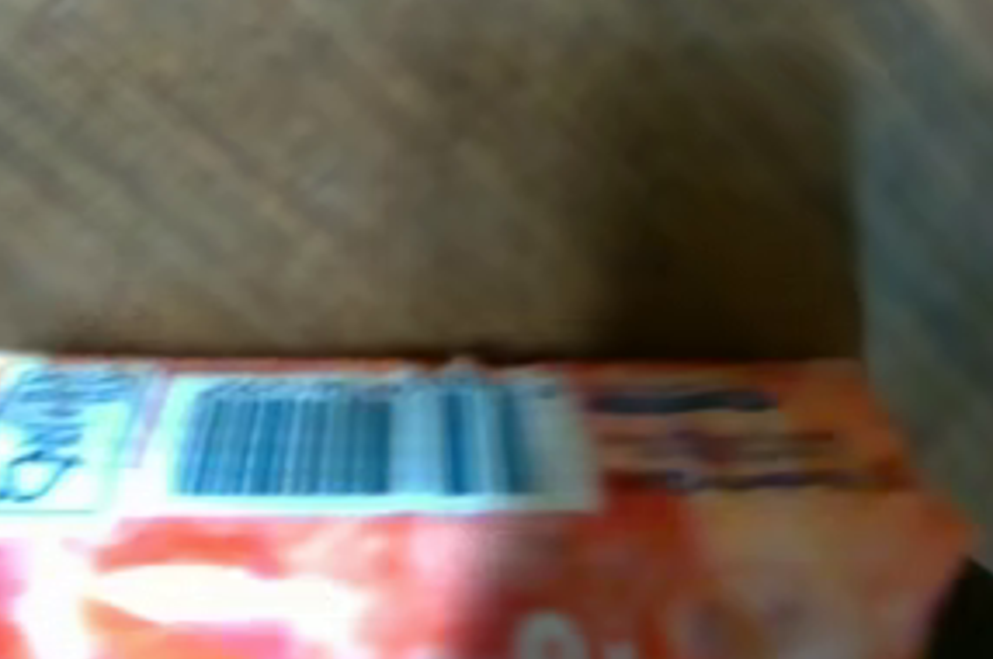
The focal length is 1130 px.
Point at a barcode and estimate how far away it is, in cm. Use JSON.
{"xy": [456, 442], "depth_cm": 8.0}
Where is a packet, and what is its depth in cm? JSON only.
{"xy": [317, 591], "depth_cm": 7.2}
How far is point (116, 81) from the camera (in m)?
0.086
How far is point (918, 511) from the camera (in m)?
0.075
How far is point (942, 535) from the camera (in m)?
0.075
